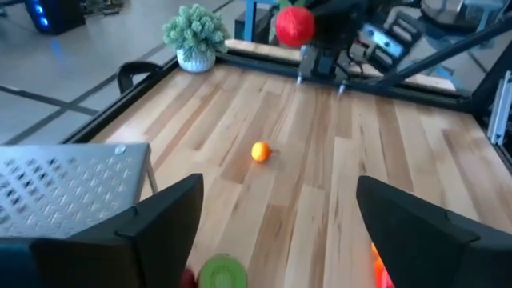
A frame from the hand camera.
**fingertips—the orange fruit at (262, 151) distance? Tell me briefly.**
The distance separating the orange fruit at (262, 151) from the fingertips is 31.8 cm.

